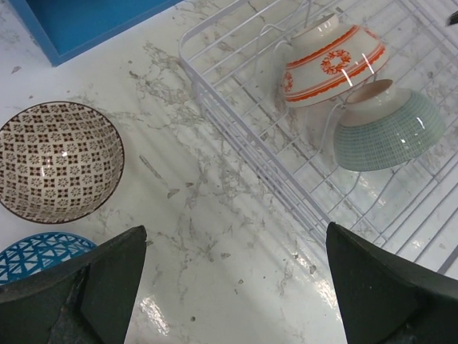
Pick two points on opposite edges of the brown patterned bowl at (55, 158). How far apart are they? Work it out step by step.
Real size ≈ 11.5 cm
Edge pixels: (55, 102), (55, 223)
Size in pixels = 223 − 102 = 121 px
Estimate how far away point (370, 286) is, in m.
0.099
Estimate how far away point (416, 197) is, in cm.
40.6
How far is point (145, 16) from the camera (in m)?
0.390
